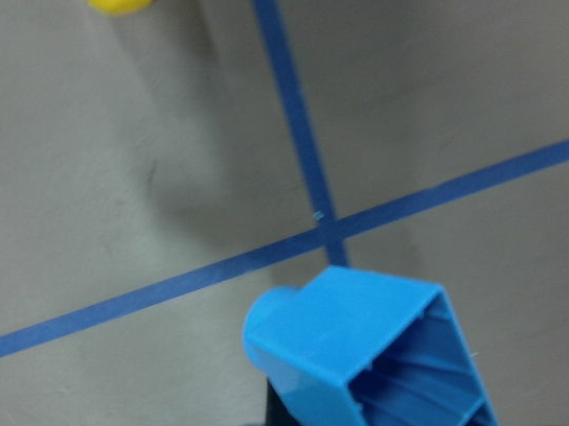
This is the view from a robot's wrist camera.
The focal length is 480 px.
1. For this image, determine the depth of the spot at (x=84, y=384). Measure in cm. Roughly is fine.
22cm
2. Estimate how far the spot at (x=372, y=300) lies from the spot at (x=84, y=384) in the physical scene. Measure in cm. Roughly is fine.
17cm
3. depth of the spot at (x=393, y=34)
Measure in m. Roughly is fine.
0.20m
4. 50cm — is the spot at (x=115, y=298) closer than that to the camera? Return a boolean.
True
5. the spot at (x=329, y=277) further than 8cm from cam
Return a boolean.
True
